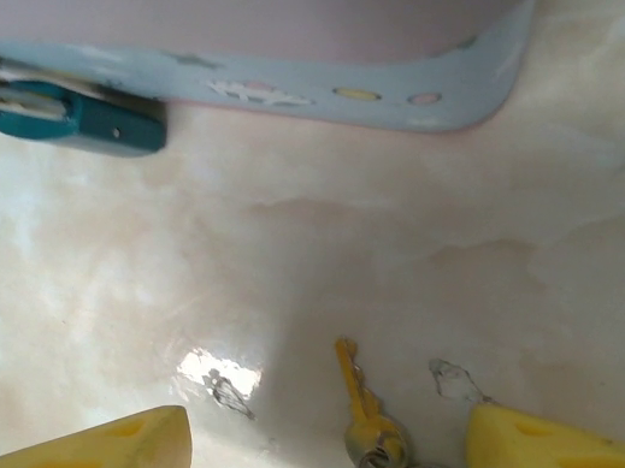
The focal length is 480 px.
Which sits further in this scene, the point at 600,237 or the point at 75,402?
the point at 75,402

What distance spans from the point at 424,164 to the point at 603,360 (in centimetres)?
4.9

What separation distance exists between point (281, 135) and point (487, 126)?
0.042m

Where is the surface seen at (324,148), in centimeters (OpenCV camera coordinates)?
(0.3, -1.8, 9.9)

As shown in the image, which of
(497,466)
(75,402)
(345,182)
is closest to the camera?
(497,466)

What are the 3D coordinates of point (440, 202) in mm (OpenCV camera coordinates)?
(25, -6, 91)

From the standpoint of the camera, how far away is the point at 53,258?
0.412 feet

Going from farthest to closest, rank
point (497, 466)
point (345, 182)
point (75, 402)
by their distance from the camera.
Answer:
point (75, 402) → point (345, 182) → point (497, 466)

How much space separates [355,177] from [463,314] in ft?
0.113

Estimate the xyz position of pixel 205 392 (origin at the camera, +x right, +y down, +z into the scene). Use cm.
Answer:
(-2.5, 3.8, 11.2)

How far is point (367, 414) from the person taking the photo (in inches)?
3.84

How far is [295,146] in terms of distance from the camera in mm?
101

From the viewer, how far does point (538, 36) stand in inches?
3.29

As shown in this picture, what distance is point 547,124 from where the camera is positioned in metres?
0.084

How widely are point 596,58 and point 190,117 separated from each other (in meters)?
0.082

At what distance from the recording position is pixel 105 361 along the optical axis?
0.122 meters

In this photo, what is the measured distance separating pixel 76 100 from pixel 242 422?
0.251 ft

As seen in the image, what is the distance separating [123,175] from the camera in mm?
116

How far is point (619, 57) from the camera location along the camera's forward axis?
80mm

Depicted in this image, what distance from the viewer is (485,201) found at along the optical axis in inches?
3.48

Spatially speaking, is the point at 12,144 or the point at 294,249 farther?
the point at 12,144

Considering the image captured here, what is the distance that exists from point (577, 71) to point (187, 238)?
0.086 m
